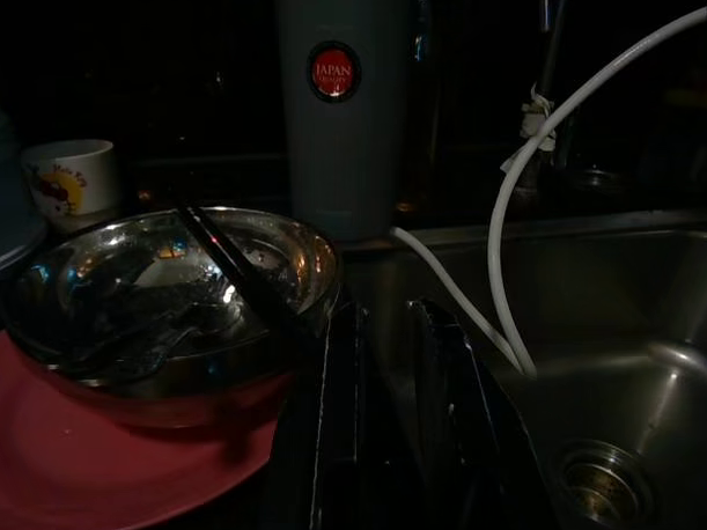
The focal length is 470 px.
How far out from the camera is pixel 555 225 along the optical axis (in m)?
0.545

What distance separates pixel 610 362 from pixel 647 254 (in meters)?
0.147

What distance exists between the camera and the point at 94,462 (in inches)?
8.66

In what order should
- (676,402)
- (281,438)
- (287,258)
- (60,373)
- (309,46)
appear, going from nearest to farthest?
1. (281,438)
2. (60,373)
3. (287,258)
4. (309,46)
5. (676,402)

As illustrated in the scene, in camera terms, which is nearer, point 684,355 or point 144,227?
point 144,227

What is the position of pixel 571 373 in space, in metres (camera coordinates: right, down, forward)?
(0.276, 0.137, 0.593)

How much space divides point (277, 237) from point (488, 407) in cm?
24.5

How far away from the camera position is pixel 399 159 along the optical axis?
0.467m

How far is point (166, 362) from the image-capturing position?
0.576ft

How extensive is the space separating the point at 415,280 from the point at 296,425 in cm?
44.5

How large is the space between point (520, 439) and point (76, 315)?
0.785ft

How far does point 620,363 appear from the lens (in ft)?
1.989

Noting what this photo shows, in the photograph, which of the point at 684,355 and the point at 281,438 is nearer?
the point at 281,438

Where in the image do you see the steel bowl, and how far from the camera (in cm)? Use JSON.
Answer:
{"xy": [168, 292], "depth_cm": 27.5}

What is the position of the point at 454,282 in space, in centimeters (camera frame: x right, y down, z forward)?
(10.9, 1.9, 51.1)

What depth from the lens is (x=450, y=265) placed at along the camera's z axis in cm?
52.2

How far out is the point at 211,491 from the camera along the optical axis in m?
0.196

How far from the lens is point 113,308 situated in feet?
0.823
